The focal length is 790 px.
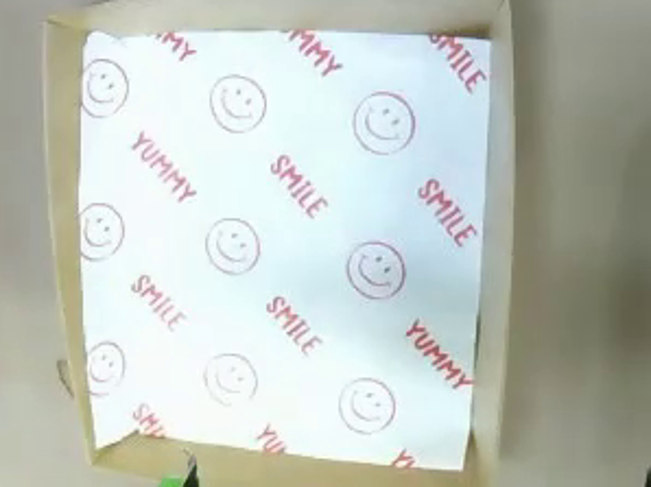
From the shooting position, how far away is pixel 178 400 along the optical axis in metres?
0.261

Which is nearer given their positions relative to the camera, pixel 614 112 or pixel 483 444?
pixel 614 112

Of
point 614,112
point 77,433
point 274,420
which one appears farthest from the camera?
point 77,433

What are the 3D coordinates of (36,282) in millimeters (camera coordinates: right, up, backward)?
(-105, -13, -273)

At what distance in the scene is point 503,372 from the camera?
22.1cm

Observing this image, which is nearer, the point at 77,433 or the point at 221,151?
the point at 221,151

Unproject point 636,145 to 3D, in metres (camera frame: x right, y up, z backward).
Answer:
(0.084, 0.027, -0.203)

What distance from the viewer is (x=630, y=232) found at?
8.23 inches

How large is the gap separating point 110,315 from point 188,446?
0.170ft

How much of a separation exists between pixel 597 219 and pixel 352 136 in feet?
0.239

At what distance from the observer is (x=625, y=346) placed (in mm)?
216

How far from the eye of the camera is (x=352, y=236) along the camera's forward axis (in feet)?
0.762

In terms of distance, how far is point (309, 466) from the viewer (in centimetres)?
24.7

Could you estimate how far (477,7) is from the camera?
20.3cm

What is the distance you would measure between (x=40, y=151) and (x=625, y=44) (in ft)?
0.623

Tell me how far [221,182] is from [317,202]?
0.103ft

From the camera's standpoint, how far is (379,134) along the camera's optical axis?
0.221 m

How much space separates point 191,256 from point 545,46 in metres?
0.125

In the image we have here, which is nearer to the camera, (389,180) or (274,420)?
(389,180)

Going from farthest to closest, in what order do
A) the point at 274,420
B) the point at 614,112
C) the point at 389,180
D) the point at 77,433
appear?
the point at 77,433 → the point at 274,420 → the point at 389,180 → the point at 614,112

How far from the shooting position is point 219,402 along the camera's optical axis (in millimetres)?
259

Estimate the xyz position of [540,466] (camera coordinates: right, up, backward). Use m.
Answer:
(0.066, -0.069, -0.233)

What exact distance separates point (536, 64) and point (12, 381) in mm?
221
